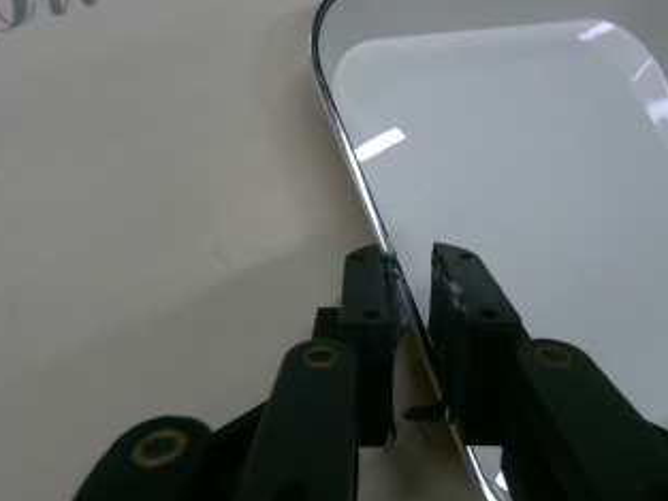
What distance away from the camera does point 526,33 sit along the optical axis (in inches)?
7.92

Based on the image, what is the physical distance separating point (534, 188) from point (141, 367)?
15.1 cm

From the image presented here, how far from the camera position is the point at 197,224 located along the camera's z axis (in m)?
0.135

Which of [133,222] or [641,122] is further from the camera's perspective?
[641,122]

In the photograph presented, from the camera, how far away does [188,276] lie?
13.0cm

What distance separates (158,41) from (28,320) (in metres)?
0.089

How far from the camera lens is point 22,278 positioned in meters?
0.120

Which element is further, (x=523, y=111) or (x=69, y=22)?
(x=523, y=111)

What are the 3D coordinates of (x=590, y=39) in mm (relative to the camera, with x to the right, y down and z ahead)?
(123, -101, 211)

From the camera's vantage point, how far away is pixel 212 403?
0.122 metres

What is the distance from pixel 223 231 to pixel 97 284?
35 millimetres

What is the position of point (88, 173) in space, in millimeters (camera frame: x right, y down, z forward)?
(-66, -21, 131)

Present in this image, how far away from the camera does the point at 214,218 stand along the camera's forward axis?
0.137 metres

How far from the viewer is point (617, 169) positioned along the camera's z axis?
0.635 ft

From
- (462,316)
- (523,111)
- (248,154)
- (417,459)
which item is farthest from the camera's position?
(523,111)

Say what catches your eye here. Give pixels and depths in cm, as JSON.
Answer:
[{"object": "plate", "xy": [579, 209], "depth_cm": 18.2}, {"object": "bare tray", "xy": [513, 180], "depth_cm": 17.8}]

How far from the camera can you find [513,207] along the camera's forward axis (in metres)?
0.174

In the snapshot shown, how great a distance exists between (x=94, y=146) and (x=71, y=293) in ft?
0.137
